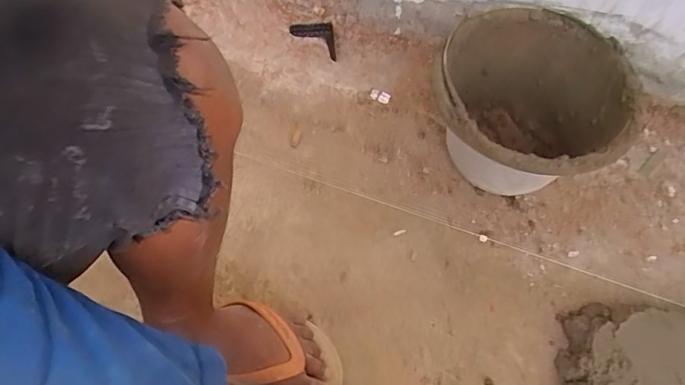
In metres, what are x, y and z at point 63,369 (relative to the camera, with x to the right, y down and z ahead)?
(-0.142, 0.090, 0.254)

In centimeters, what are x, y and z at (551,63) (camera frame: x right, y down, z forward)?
(29.7, -18.3, 70.0)

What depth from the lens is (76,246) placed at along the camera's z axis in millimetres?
266

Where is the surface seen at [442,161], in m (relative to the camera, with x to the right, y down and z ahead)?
(0.151, -0.047, 0.751)

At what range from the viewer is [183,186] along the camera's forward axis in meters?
0.27

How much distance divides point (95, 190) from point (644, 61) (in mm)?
788

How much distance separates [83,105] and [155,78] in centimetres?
3.1

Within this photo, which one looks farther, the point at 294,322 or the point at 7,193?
the point at 294,322

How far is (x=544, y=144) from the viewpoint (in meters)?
0.77

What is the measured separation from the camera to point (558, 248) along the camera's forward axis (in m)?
0.68

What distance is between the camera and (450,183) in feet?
2.42

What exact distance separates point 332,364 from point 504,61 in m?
0.48

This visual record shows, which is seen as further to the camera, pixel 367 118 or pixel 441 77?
pixel 367 118

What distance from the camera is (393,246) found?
2.209ft

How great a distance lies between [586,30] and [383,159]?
325 mm

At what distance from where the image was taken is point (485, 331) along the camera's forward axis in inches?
24.76

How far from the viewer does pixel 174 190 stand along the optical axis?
275 mm

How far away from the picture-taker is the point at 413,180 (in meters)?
0.74

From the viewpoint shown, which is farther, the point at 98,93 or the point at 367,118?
the point at 367,118

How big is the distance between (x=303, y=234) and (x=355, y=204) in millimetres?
82

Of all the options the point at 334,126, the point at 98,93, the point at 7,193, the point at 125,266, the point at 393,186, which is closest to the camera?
the point at 98,93

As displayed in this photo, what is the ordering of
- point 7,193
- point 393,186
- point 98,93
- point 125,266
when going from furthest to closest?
point 393,186
point 125,266
point 7,193
point 98,93

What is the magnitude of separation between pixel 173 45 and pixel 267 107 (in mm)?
614
